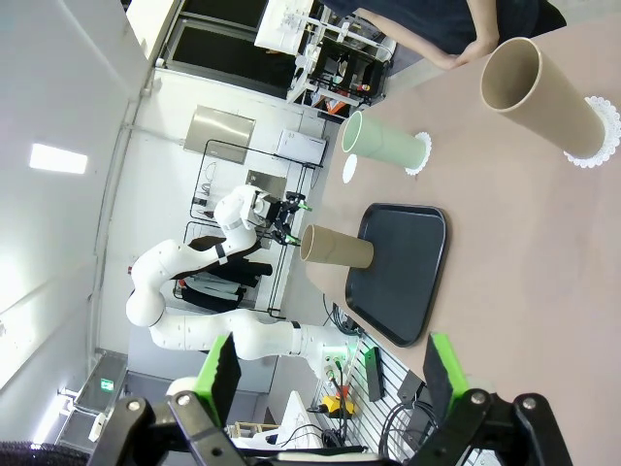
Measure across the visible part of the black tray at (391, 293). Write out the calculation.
True size ≈ 26.4 cm
Edge pixels: (380, 331), (411, 205)
Size in pixels = √((411 − 380)² + (331 − 205)²) = 130 px
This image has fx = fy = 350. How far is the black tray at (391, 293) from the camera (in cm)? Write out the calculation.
Distance = focal length × true size / size in pixels = 350 × 26.4 / 130 = 71.1 cm
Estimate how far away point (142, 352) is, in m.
4.049
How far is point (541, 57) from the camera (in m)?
0.232
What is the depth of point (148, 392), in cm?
424.3
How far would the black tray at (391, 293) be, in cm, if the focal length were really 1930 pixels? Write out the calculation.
Distance = focal length × true size / size in pixels = 1930 × 26.4 / 130 = 391.9 cm
